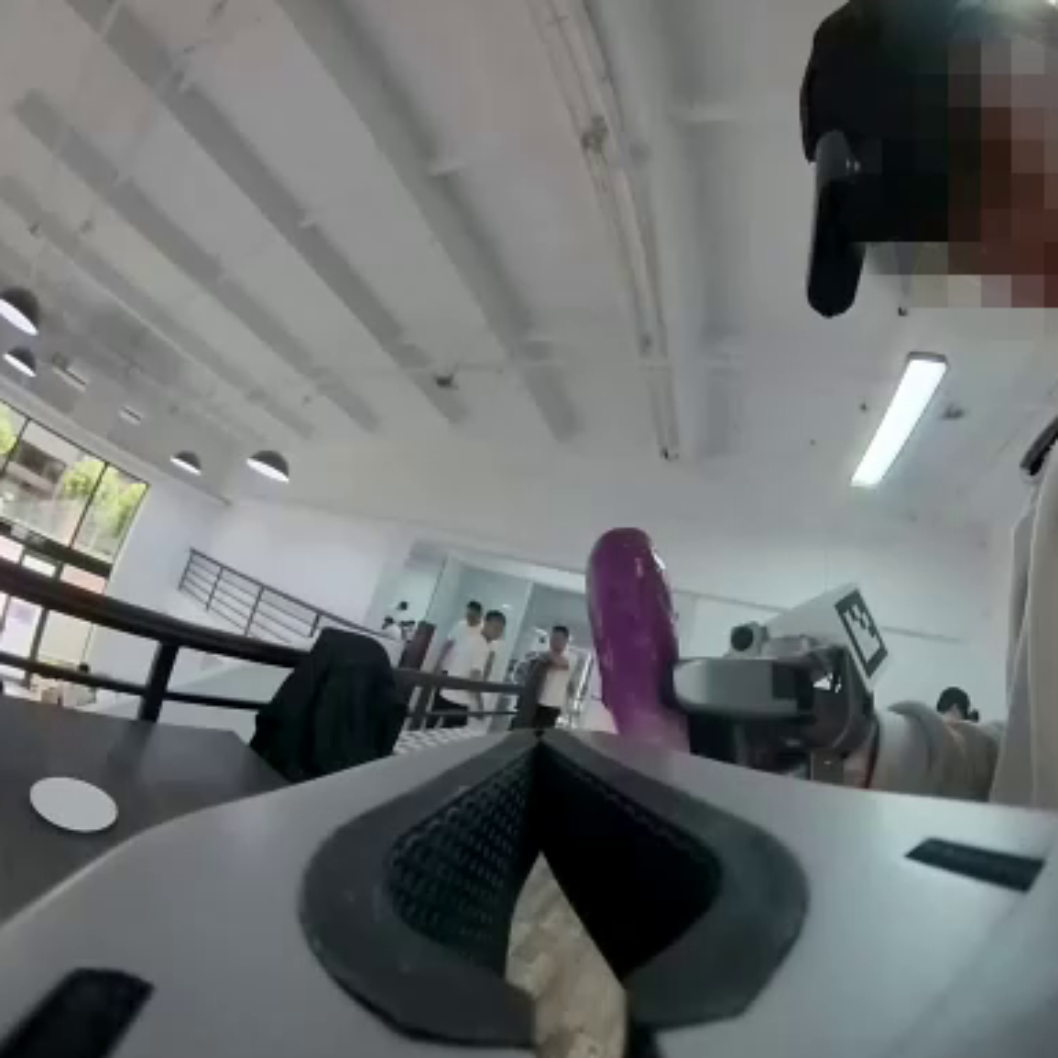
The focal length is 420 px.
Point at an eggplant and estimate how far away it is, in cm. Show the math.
Pixel: (633, 625)
Edge pixels: (595, 645), (674, 635)
Size in the image = sqrt((674 - 595)^2 + (645 - 635)^2) = 80 px
True size ≈ 4.3 cm
Distance = focal length * true size / size in the image = 420 * 4.3 / 80 = 22.6 cm
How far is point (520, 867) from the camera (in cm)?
9.4
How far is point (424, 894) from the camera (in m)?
0.060
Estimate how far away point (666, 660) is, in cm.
21.0
